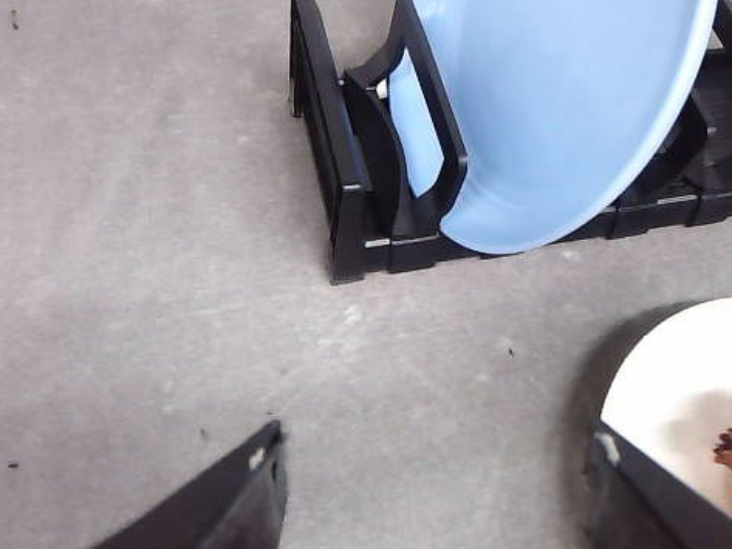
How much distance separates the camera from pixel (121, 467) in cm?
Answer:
That's 30.2 cm.
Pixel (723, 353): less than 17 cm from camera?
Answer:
No.
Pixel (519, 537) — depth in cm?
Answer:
It's 30.1 cm away.
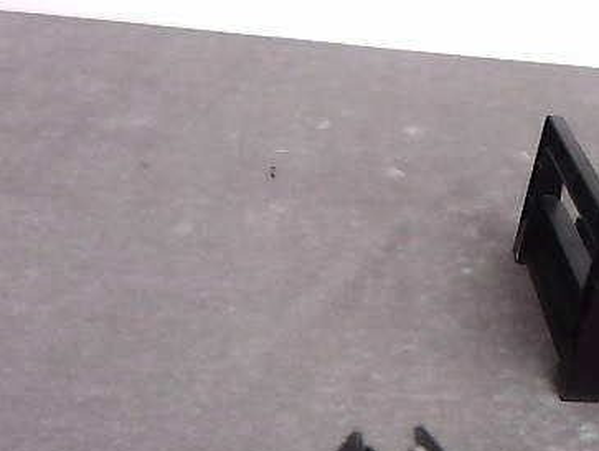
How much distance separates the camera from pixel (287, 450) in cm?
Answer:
That's 27.1 cm.
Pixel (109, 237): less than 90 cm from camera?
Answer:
Yes.
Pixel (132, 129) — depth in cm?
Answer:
It's 51.7 cm away.
